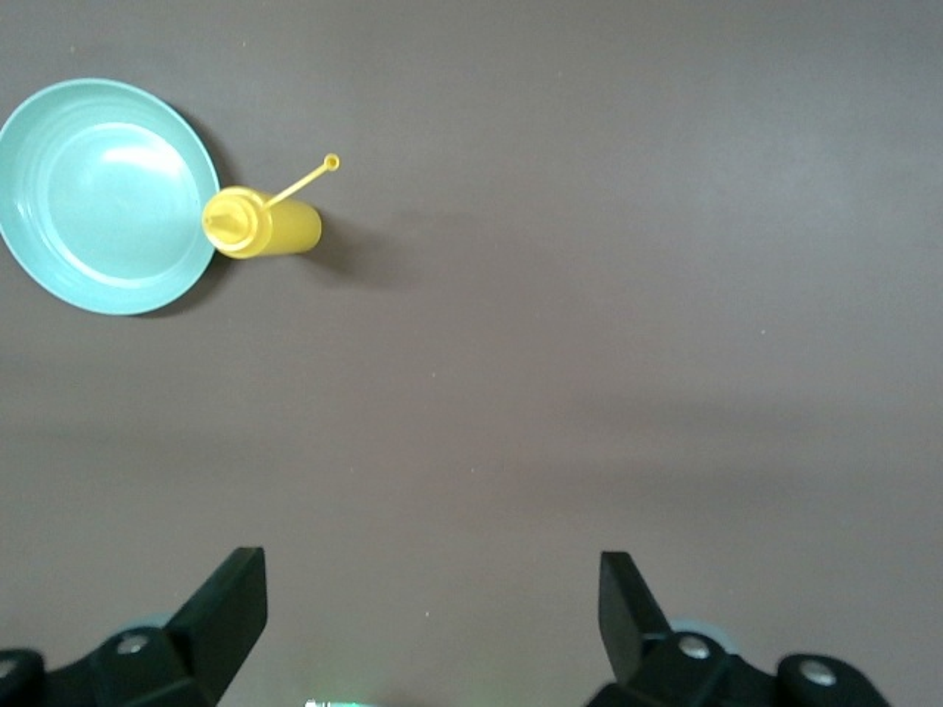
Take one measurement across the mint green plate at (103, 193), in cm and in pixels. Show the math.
True size ≈ 20.0 cm
Edges: (109, 80), (109, 314)
Size in the image = 314 − 80 = 234 px
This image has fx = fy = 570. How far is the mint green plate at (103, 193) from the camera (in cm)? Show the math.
Distance = focal length × true size ÷ size in the image = 570 × 20.0 ÷ 234 = 48.7 cm
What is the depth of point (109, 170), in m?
0.51
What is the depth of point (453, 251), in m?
0.53
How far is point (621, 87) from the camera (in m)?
0.51
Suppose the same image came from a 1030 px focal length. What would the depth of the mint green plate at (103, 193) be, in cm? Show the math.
Distance = focal length × true size ÷ size in the image = 1030 × 20.0 ÷ 234 = 88.0 cm
